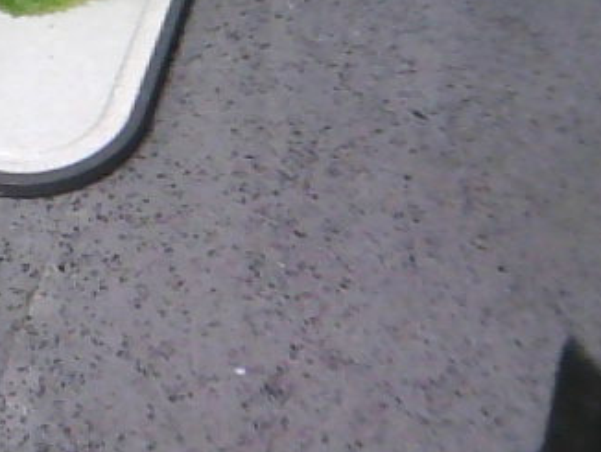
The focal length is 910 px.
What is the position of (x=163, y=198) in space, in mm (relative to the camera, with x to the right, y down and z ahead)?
(-50, -10, 327)

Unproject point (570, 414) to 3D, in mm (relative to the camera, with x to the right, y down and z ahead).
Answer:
(31, 22, 111)

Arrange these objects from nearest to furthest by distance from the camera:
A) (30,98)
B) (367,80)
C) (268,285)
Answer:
(268,285)
(30,98)
(367,80)

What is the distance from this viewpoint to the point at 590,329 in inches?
12.19

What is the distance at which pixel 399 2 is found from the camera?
0.40 metres

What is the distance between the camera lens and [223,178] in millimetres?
335

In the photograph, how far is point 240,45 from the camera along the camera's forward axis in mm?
380

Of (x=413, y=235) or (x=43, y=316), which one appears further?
(x=413, y=235)

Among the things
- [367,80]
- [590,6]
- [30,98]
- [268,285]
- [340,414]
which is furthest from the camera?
[590,6]

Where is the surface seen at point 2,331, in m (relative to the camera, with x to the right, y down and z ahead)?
(-0.096, 0.034, 0.288)

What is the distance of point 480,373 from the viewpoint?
296 mm

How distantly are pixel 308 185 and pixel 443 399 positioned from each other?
9.3 cm

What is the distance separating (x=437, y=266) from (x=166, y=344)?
0.10 metres

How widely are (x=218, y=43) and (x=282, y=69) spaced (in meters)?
0.03

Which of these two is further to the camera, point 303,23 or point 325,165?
point 303,23

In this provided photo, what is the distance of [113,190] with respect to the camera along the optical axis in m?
0.33

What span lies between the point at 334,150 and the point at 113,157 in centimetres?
8.4

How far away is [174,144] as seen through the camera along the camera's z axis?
0.34m

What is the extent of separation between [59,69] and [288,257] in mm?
123

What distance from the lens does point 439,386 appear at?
0.957 ft

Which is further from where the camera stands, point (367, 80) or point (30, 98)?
point (367, 80)

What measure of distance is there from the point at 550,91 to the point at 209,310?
0.567 ft

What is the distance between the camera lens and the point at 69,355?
0.28m
